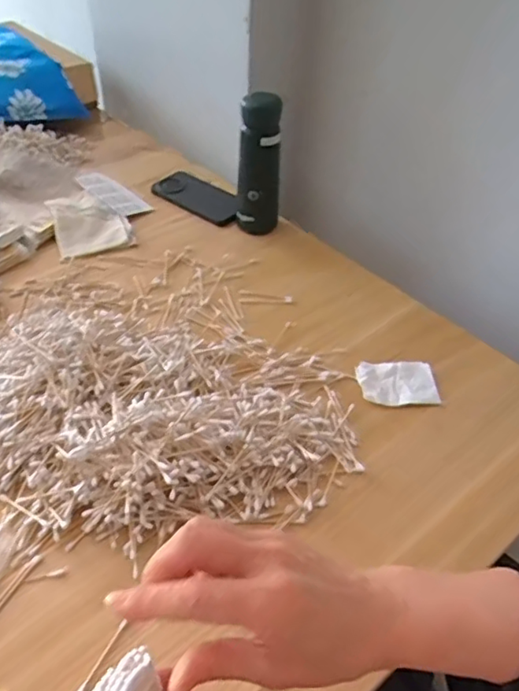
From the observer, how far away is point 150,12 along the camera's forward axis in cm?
97.1

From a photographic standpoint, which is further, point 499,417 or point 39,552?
point 499,417

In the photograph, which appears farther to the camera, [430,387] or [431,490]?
[430,387]

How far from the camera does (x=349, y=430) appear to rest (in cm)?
62.0

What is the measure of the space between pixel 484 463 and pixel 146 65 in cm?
85.7

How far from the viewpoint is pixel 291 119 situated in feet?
2.95

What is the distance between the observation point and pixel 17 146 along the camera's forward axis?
3.062 feet

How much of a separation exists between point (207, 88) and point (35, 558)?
0.72 metres

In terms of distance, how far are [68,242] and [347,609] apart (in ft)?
2.21

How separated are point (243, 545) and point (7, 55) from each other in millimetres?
1064

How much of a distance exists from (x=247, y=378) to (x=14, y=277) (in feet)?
1.19

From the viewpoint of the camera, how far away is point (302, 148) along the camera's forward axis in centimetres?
91.3

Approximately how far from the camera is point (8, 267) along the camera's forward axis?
79.7cm

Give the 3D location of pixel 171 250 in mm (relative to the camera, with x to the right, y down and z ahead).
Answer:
(-123, -130, 825)

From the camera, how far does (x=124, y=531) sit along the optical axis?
0.53 m

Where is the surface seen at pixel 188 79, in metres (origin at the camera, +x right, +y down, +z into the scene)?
(-0.114, -0.423, 0.956)

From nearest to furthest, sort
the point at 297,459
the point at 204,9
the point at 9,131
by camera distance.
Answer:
1. the point at 297,459
2. the point at 204,9
3. the point at 9,131

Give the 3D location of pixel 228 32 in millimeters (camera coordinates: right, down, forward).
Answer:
(-43, -432, 835)

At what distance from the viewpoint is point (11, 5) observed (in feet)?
5.60

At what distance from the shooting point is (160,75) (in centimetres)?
101.9

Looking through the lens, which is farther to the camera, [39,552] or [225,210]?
[225,210]

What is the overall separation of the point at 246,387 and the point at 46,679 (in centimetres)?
32.8

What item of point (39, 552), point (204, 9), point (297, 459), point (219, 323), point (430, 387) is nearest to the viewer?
point (39, 552)
